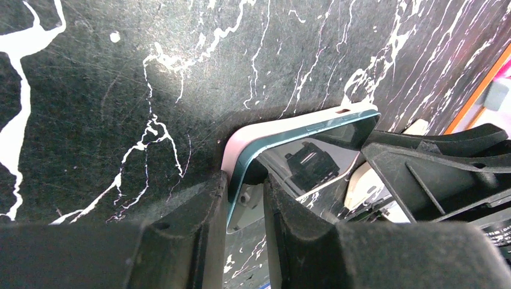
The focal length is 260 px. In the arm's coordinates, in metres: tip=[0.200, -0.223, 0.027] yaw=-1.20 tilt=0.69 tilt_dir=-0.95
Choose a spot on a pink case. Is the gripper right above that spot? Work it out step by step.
Pink case: at (232, 151)
Spot straight below the gripper: (246, 177)
Offset right in the picture: about -0.005 m
Offset up in the picture: about 0.018 m
Picture right, in the arm's axes = (cos(yaw), sin(yaw)) = (cos(-1.20), sin(-1.20)) = (0.362, -0.932)
Picture up, in the arm's axes = (-sin(yaw), cos(yaw)) = (0.932, 0.362)
Move = offset right * picture right + offset up * picture up = -0.005 * (0.362, -0.932) + 0.018 * (0.932, 0.362) = (0.015, 0.011) m
Target = tip + move = (0.200, -0.223) + (0.015, 0.011) = (0.215, -0.212) m
Distance to move = sqrt(0.015^2 + 0.011^2) = 0.019 m
Lined up (within 0.02 m)? 0.019 < 0.02, so yes
